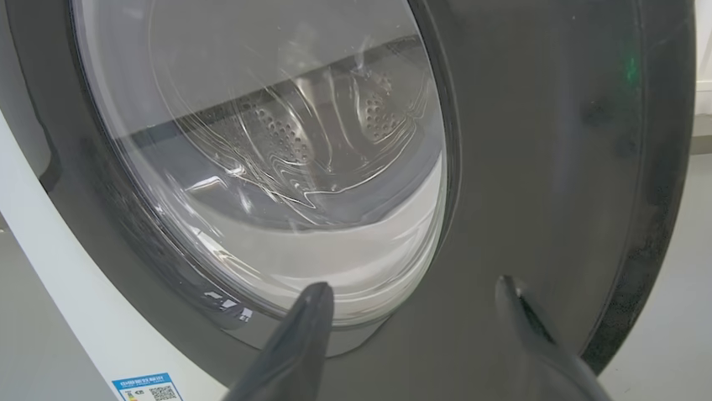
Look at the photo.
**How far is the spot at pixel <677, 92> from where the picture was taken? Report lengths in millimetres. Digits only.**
108

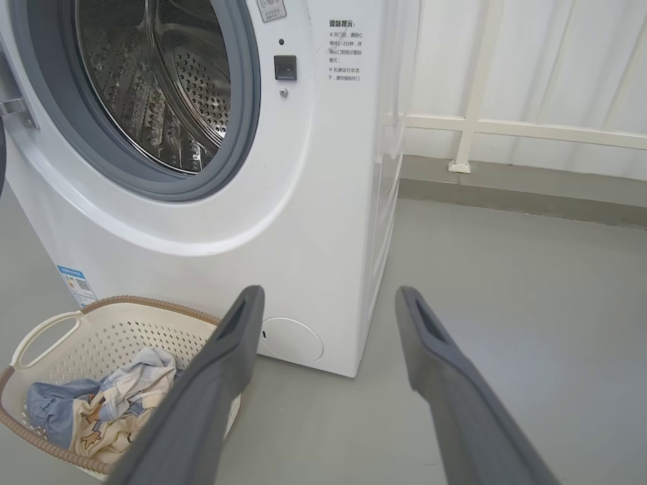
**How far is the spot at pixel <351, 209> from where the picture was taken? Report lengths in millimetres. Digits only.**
350

